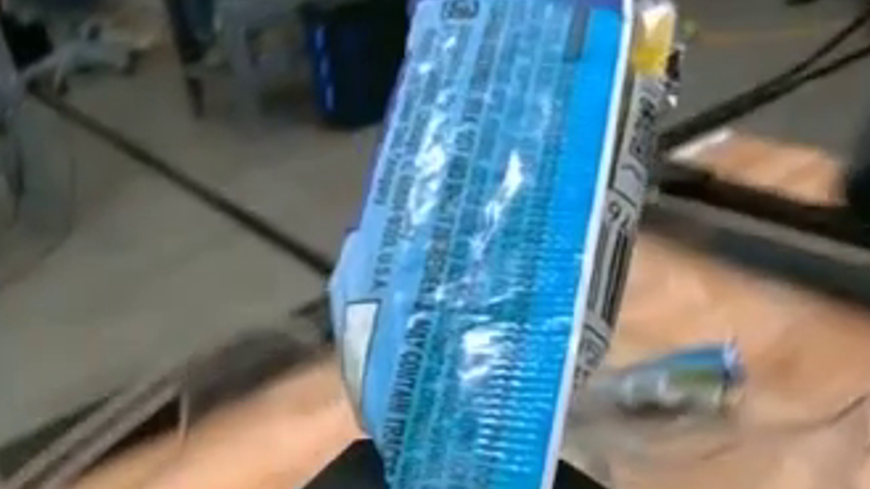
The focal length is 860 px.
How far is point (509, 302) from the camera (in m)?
0.097
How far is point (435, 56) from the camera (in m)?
0.110
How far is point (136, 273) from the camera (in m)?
2.653
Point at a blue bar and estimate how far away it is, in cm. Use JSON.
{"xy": [490, 244], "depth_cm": 10.0}
